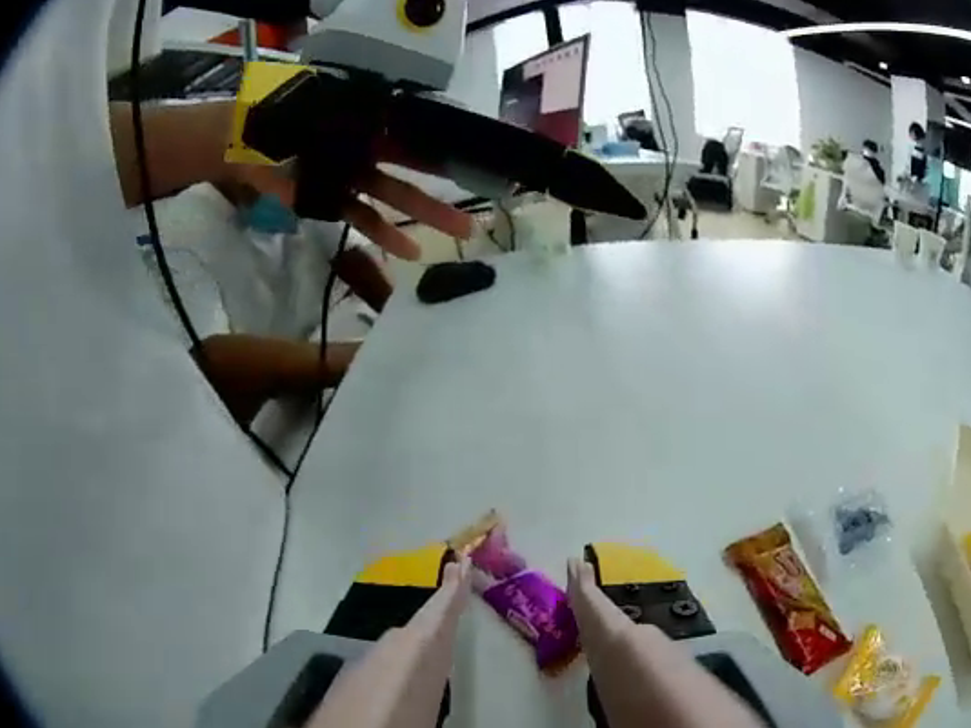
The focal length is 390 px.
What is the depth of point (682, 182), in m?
1.861
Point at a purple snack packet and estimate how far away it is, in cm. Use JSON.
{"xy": [531, 603], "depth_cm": 14.4}
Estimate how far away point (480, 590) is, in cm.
15.8
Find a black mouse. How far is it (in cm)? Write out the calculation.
Pixel: (446, 281)
Endpoints: (417, 288), (493, 269)
Apparent size = sqrt((493 - 417)**2 + (288 - 269)**2) = 78 px
True size ~ 9.6 cm
Distance = focal length * true size / apparent size = 390 * 9.6 / 78 = 48.0 cm
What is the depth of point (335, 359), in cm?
39.6
